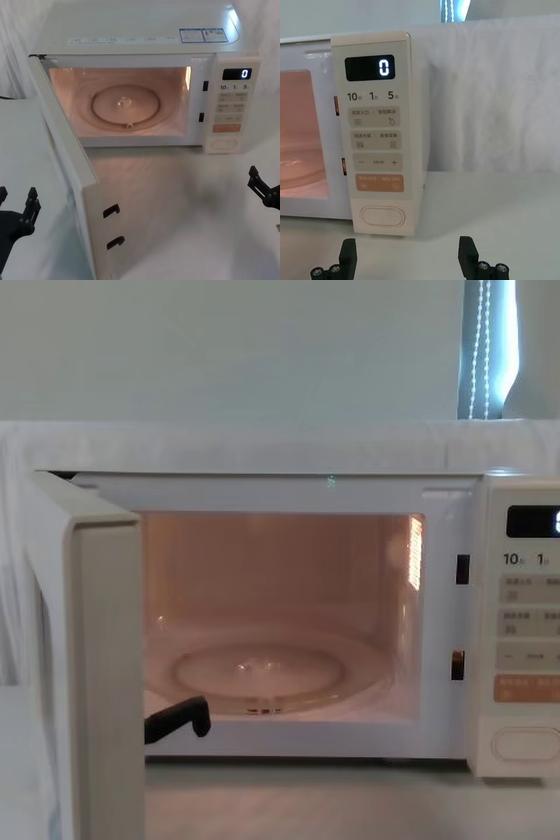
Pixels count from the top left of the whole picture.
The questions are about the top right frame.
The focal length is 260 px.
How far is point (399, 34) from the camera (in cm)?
25.4
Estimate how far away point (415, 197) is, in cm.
31.4
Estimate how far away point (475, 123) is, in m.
0.58
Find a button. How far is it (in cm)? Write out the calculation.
Pixel: (381, 216)
Opposite edges: (359, 215), (404, 217)
Size in pixels = √((404 - 359)² + (217 - 215)²) = 45 px
Real size ≈ 5.8 cm
Distance = focal length × real size / size in pixels = 260 × 5.8 / 45 = 33.5 cm
